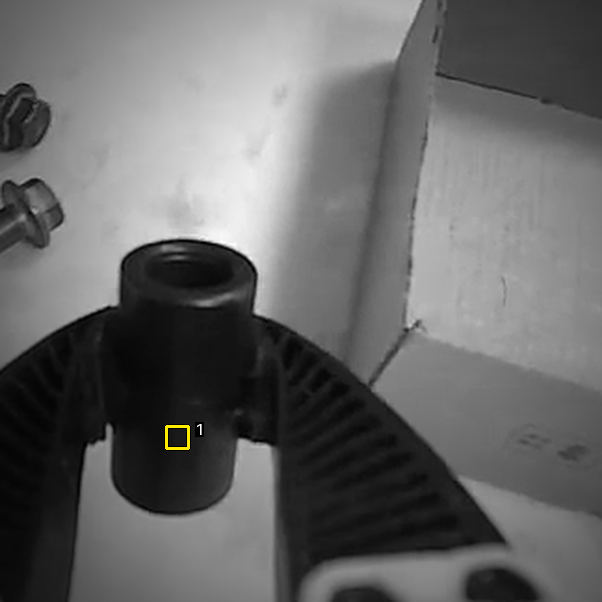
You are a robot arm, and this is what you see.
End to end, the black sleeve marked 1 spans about 4.1 cm.
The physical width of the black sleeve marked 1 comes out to 2.5 cm.
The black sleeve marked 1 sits 12.1 cm from the camera.
